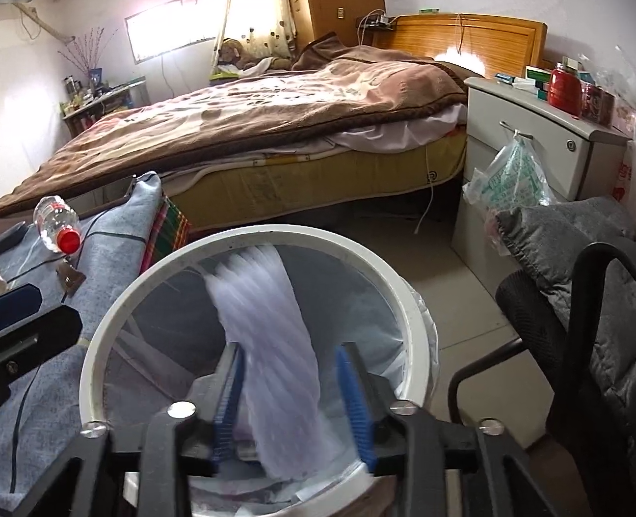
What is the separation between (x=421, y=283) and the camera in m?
0.878

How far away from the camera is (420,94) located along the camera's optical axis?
2.504ft

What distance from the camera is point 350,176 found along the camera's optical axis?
77.5 cm

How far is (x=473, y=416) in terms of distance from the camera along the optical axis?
560 mm

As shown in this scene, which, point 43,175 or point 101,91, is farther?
point 101,91

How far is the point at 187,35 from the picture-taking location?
198.5 cm

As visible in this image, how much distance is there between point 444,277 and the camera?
0.886m

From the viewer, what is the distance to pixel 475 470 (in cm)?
5.7

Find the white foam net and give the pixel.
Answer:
(266, 325)

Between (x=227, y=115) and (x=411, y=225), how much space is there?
75.4 centimetres

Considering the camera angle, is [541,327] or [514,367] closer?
[541,327]

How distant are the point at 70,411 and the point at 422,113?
0.917 metres

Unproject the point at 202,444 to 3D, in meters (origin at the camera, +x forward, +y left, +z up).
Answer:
(0.062, 0.029, -0.047)

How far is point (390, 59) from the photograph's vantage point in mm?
1223

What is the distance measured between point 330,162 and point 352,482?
0.722 m

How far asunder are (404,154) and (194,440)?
2.671 feet

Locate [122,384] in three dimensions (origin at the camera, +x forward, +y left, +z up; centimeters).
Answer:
(18.4, 15.0, -9.7)

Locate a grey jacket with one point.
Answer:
[614,320]

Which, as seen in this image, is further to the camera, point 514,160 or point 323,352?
point 514,160
